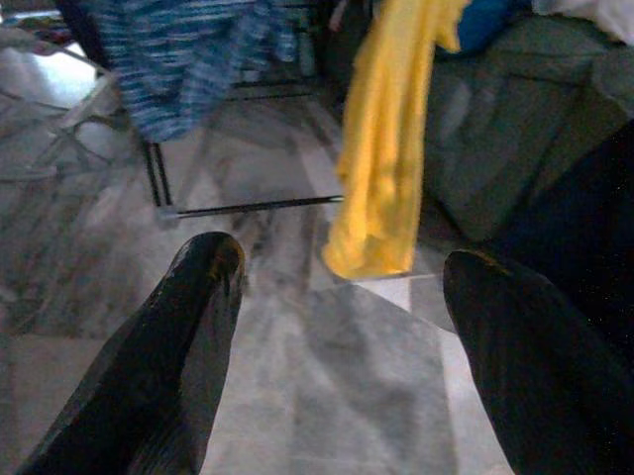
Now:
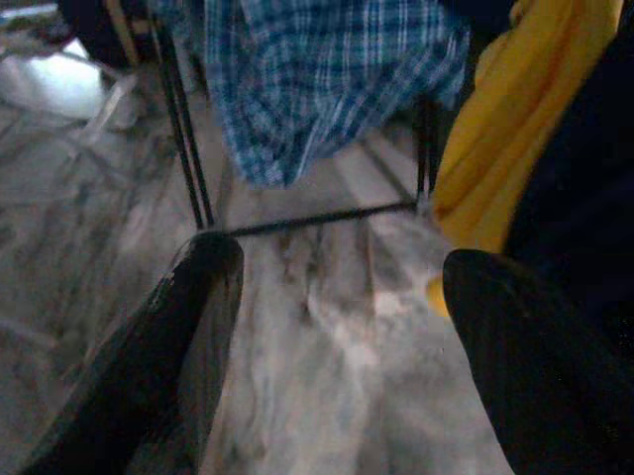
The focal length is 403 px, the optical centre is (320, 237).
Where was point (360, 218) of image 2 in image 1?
[307, 206]
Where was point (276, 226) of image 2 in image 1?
[231, 209]
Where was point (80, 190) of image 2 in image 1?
[59, 171]
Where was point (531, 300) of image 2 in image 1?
on the gripper
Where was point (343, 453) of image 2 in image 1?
[256, 404]
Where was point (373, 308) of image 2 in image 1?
[307, 284]
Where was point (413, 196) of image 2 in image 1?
hidden
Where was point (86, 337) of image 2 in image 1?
[45, 296]
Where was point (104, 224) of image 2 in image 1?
[76, 200]
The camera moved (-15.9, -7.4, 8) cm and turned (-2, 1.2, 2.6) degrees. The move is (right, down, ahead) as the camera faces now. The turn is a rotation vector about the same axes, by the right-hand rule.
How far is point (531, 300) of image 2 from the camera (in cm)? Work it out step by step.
Match in image 1: it moves with the camera, so can't triangulate
Depth ≈ 6.9 cm
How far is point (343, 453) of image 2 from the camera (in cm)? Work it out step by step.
Match in image 1: (256, 404)
Lens distortion: small
With the camera's turn undone = (256, 404) rotated by (2, -1.2, -2.6) degrees = (256, 391)
Disparity in x = 256 − 343 = -87 px
Pixels from centre = 256 − 320 = -64 px
Depth = (focal length × move right − pixels from centre × move ahead) ÷ disparity = (403 × (-15.9) − (-64) × 8) ÷ (-87) = (-6407.7 − (-512)) ÷ (-87) = -5895.7 ÷ (-87) = 67.8 cm
